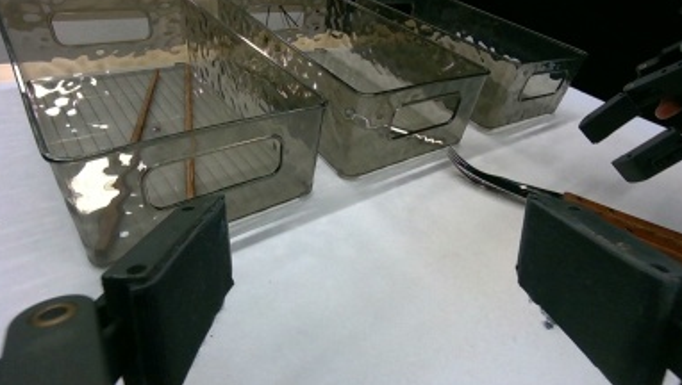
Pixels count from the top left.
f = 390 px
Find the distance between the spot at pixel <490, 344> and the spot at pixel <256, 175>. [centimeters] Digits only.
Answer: 19.6
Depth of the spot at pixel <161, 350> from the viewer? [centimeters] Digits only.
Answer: 6.6
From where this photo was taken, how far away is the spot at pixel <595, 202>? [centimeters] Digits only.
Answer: 32.0
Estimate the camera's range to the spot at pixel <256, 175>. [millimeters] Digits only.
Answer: 298
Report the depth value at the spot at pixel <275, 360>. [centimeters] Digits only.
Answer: 19.0
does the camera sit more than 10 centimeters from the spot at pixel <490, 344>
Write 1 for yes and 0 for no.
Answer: 1
